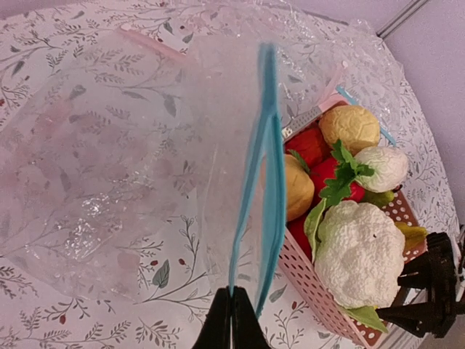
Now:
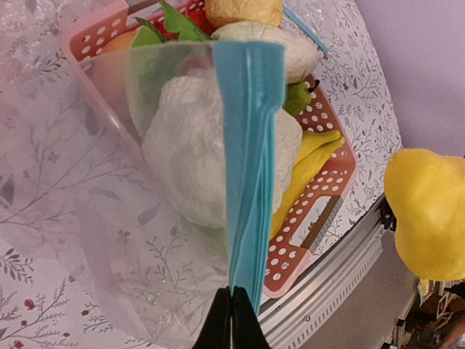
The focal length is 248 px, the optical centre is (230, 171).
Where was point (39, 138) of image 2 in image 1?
[194, 232]
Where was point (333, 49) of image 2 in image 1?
[399, 140]
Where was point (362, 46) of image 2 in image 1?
[420, 130]
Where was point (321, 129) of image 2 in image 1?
[399, 219]
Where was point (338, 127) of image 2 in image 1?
[413, 219]
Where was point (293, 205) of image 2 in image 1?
hidden
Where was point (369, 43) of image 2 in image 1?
[425, 125]
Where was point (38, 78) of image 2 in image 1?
[190, 180]
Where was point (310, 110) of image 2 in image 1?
[392, 205]
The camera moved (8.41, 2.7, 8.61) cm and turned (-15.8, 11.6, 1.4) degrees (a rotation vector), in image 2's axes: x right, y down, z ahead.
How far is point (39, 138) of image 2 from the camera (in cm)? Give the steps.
Match in image 1: (194, 232)
Lens distortion: too large to triangulate
Depth ≈ 18.5 cm
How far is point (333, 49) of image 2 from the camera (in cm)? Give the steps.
Match in image 1: (399, 140)
Lens distortion: too large to triangulate
Depth ≈ 43.7 cm
